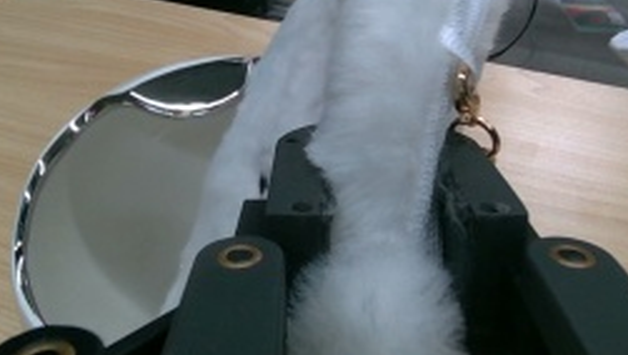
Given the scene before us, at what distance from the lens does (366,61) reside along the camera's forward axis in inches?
3.75

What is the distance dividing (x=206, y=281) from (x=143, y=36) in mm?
390

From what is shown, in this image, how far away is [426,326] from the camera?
0.078 meters

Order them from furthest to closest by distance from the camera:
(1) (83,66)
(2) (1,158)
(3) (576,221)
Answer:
(1) (83,66) > (2) (1,158) > (3) (576,221)

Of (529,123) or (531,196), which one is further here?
(529,123)

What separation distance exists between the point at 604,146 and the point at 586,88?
0.204 ft

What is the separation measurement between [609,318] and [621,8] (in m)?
2.075

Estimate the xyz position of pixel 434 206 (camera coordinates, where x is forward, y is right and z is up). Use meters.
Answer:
(0.090, 0.020, -0.005)

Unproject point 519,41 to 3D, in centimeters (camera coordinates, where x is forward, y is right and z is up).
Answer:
(160.9, 62.4, 41.4)

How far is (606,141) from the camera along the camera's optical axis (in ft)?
1.110

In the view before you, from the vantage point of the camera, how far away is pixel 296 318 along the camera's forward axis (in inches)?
3.09

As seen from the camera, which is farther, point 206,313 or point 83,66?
point 83,66

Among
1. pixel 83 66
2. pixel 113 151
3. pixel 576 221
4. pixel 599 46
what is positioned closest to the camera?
pixel 113 151

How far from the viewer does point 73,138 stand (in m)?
0.182

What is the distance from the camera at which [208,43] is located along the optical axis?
1.354ft

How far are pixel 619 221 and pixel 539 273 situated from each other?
10.29 inches

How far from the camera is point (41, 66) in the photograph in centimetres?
38.8

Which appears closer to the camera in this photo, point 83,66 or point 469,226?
point 469,226

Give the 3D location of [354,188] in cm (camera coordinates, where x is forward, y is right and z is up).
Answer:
(9.0, 0.7, -0.2)

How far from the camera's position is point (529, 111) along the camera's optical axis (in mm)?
359

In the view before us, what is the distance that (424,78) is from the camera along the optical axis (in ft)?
0.309

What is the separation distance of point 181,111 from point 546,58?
1575 mm

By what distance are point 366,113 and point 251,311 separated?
0.140 ft
